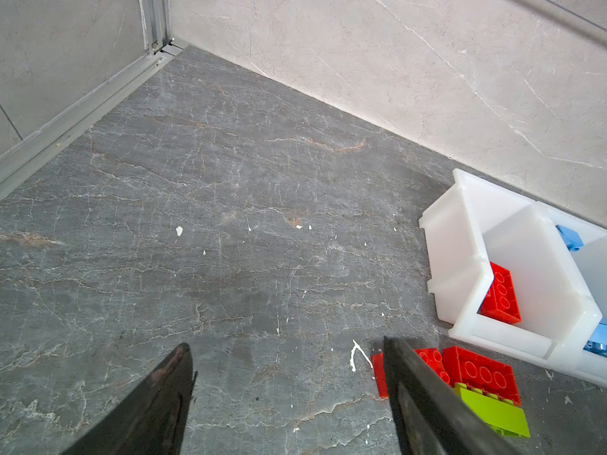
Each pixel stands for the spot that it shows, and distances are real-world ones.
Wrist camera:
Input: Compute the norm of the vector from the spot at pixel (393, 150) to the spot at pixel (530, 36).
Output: 0.233 m.
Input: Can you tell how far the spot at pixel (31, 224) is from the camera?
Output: 0.213 m.
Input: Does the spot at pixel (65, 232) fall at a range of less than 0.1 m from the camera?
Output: Nope.
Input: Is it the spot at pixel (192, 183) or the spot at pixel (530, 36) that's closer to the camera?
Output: The spot at pixel (192, 183).
